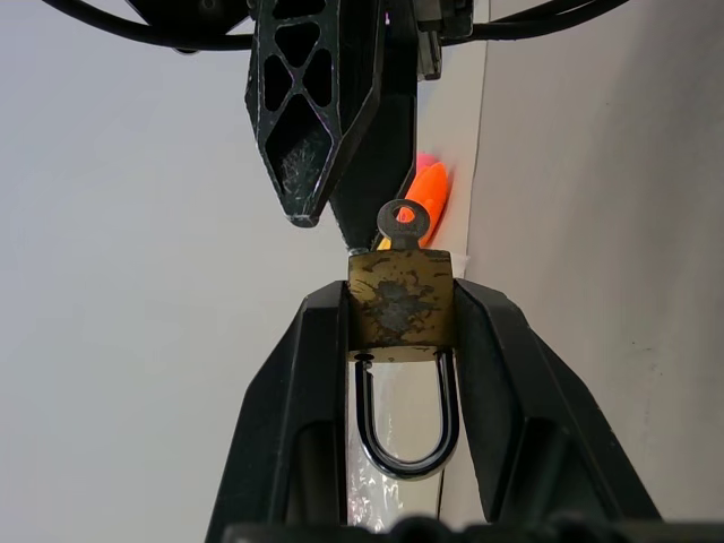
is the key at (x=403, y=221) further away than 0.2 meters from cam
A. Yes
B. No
B
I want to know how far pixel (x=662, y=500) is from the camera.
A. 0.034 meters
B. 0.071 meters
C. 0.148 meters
C
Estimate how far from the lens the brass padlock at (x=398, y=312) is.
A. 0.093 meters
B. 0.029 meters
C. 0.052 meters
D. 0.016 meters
A
